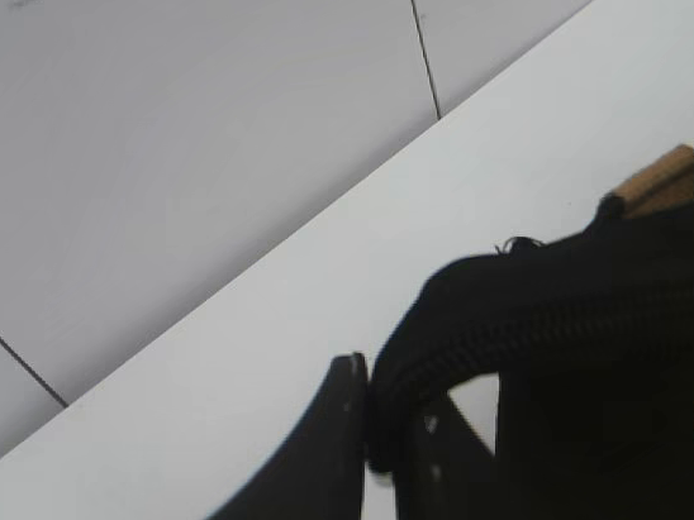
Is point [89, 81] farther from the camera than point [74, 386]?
no
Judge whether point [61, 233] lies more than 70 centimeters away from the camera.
no
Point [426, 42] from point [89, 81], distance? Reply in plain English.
Measured in 3D, the distance from point [426, 42] to point [89, 81] is 29.6 centimeters.
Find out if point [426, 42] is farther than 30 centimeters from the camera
yes
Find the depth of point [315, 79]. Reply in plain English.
The camera sees point [315, 79] at a depth of 50.2 centimeters.
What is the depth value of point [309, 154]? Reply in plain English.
The distance from the camera to point [309, 154] comes out to 52.9 centimeters.
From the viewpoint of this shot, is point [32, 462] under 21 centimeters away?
no
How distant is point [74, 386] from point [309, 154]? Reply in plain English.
The segment joining point [309, 154] and point [74, 386] has a length of 25.5 centimeters.
